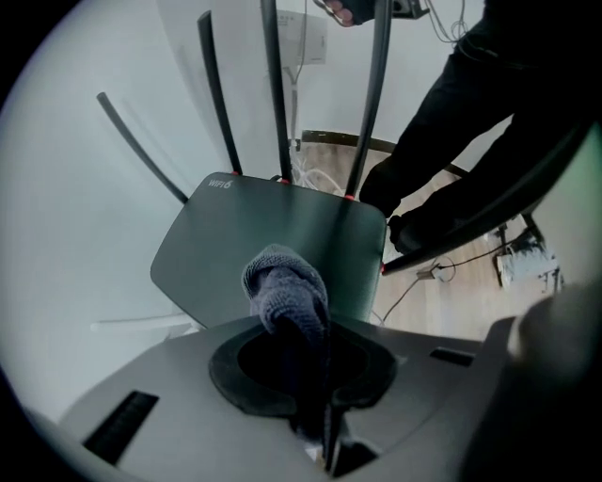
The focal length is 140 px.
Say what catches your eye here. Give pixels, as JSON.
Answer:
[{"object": "cloth", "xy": [285, 288]}]

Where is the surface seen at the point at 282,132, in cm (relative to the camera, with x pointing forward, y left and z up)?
(11.9, 1.8, 10.7)

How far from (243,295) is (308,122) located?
0.982m

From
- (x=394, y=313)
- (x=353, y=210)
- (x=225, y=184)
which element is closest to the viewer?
(x=353, y=210)

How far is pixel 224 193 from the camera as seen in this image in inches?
6.53

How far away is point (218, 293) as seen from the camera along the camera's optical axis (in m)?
0.121

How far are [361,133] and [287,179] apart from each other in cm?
10.3

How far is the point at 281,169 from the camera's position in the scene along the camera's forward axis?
0.163 meters

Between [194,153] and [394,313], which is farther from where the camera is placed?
[394,313]

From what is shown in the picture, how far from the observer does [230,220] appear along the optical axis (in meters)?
0.150

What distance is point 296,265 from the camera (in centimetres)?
9.2

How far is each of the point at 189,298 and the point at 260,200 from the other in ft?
0.434

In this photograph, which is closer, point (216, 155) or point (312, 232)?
point (312, 232)

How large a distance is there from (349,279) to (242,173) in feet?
0.676

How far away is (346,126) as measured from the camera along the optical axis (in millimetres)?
723

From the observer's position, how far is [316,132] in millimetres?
760

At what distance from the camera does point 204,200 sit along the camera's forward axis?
0.165 meters

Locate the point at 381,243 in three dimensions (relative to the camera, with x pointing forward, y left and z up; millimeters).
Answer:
(132, -81, -2)
